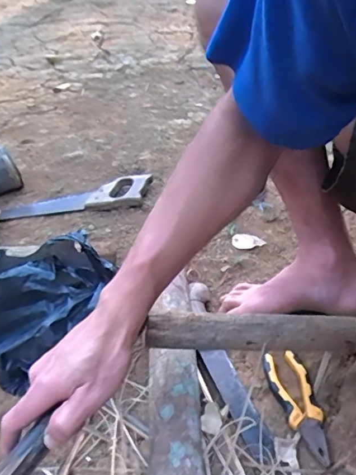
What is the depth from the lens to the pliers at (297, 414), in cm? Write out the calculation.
Edge pixels: (284, 352), (329, 466)
True span across the line of sight ≈ 15.0 cm
Span in pixels = √((329 - 284)² + (466 - 352)²) = 123 px
Focal length ≈ 450 px
Distance from the camera = focal length × true span / span in pixels = 450 × 15.0 / 123 = 54.9 cm
